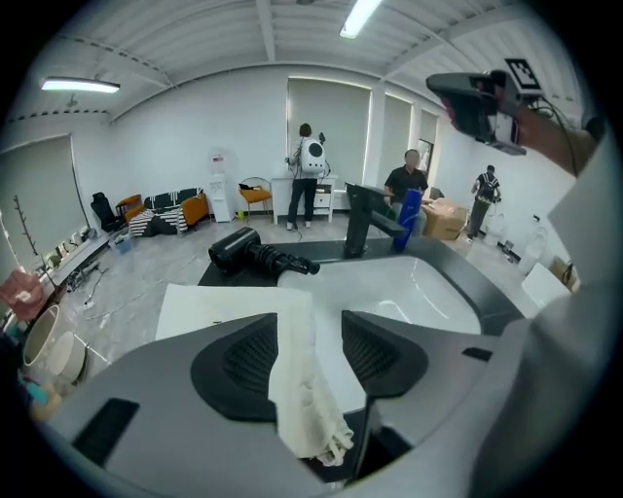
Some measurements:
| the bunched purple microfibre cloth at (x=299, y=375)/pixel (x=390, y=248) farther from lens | bunched purple microfibre cloth not visible |
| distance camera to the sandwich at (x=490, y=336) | not found |
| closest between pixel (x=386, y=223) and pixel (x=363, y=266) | pixel (x=386, y=223) |
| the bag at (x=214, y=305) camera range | 21.9 cm |
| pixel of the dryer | (x=256, y=254) |
